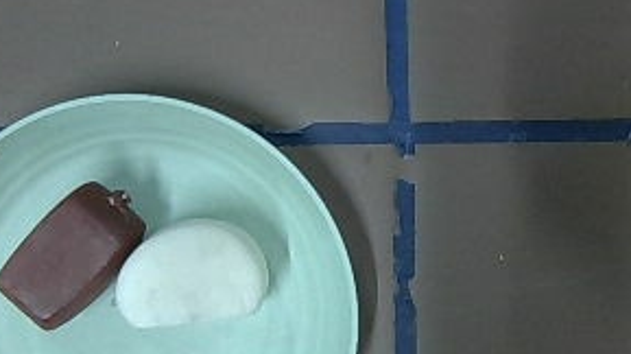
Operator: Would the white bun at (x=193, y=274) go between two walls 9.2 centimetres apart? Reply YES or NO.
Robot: YES
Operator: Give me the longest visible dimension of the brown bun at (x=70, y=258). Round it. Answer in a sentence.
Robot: It's about 6 centimetres long.
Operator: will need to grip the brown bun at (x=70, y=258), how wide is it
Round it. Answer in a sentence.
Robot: That'd be about 4 centimetres.
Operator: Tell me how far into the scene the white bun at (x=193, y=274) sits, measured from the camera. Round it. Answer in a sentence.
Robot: That's 43 centimetres.
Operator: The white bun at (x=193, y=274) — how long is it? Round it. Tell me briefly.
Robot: 6 centimetres, roughly.
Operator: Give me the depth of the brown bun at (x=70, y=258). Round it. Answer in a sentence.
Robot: I'd estimate 43 centimetres.
